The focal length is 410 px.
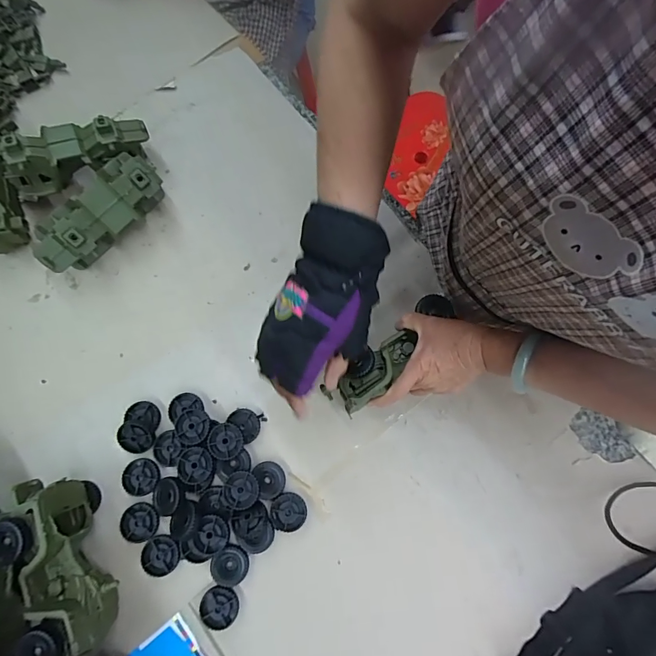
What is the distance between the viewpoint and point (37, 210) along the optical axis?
0.620 metres

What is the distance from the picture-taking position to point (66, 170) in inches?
22.94

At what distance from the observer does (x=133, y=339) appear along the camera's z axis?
56.8 cm

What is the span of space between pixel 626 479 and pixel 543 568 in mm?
153

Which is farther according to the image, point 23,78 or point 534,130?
point 23,78

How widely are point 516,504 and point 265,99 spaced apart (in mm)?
703

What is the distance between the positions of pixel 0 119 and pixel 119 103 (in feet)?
0.588

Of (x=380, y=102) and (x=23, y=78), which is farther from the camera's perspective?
(x=23, y=78)

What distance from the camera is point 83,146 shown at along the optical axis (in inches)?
22.44

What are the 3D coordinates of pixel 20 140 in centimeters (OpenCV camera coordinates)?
(-41.1, -25.0, 54.6)

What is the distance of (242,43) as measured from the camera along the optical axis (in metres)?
0.688

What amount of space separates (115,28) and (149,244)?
15.64 inches

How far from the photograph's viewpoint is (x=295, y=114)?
2.142 ft

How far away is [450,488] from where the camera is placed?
52.3 centimetres

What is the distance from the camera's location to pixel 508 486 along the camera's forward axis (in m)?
0.522

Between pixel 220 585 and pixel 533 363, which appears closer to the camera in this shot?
pixel 533 363

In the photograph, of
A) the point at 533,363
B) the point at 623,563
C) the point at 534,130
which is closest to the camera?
the point at 534,130

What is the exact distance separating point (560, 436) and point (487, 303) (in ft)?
0.802

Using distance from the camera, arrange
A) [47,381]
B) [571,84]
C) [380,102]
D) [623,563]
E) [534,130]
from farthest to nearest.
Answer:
[47,381], [623,563], [380,102], [534,130], [571,84]

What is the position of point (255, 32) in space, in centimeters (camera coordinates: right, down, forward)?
(-16.0, -65.0, 90.0)

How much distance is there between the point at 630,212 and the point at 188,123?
2.127 ft

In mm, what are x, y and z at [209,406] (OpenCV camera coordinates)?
(-157, 103, 541)

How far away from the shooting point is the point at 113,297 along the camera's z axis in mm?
584
